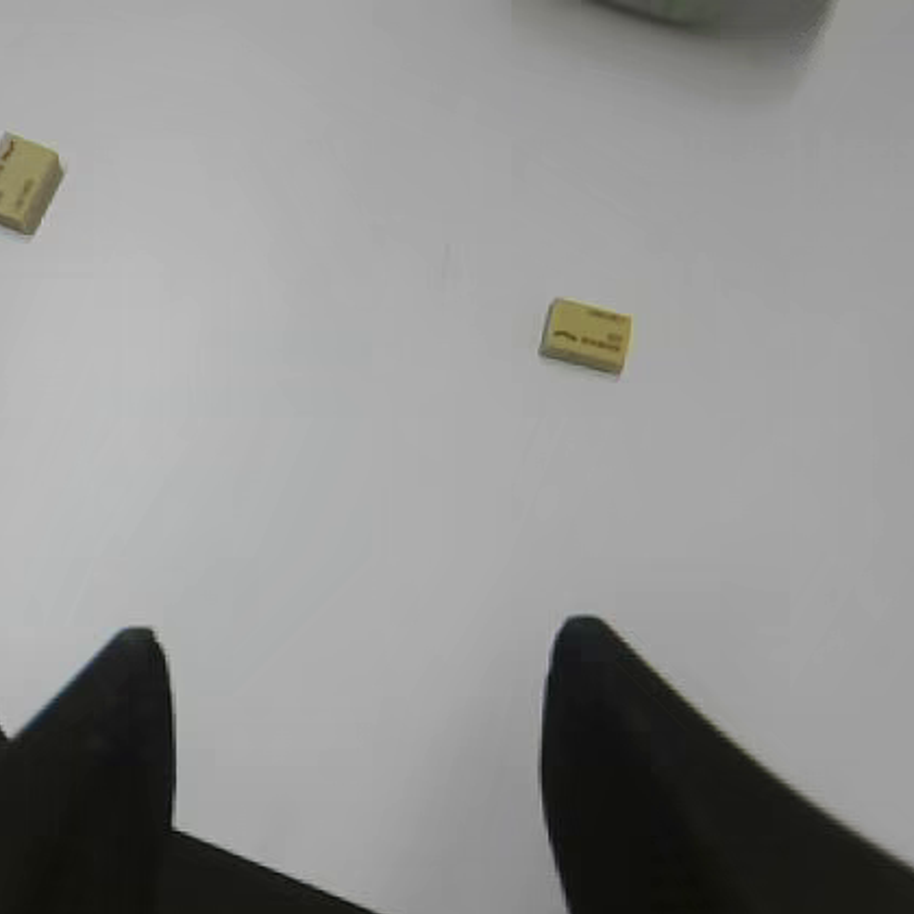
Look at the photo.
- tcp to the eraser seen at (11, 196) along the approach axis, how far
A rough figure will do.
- 0.31 m from the fingertips.
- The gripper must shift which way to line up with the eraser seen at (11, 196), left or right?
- Left for the eraser seen at (11, 196).
